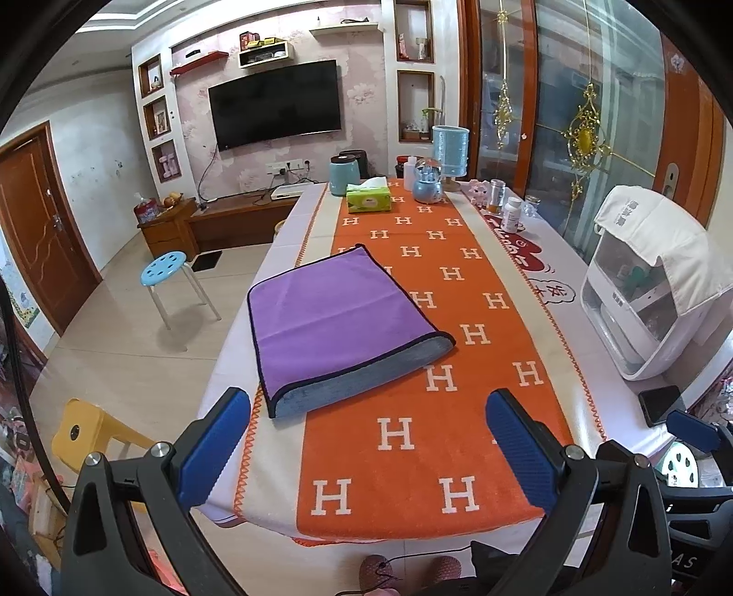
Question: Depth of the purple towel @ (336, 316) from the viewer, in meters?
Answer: 0.501

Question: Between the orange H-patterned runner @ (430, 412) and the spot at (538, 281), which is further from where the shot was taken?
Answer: spot at (538, 281)

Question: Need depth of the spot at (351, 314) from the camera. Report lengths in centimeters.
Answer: 50.4

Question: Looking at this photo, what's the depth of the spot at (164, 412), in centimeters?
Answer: 114.4

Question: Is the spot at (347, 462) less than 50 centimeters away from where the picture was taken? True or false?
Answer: True

